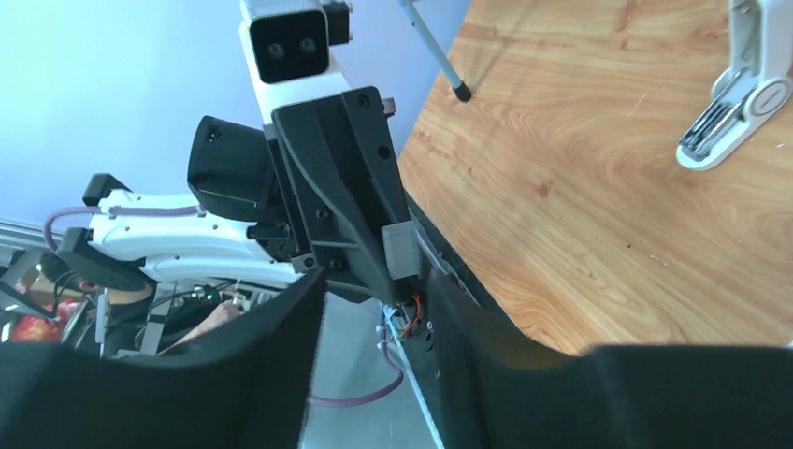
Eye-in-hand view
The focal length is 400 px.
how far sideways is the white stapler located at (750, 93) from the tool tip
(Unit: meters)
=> Right: 0.213 meters.
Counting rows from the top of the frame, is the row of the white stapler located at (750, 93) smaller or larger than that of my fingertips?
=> Smaller.
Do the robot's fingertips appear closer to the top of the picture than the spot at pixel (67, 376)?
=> Yes.
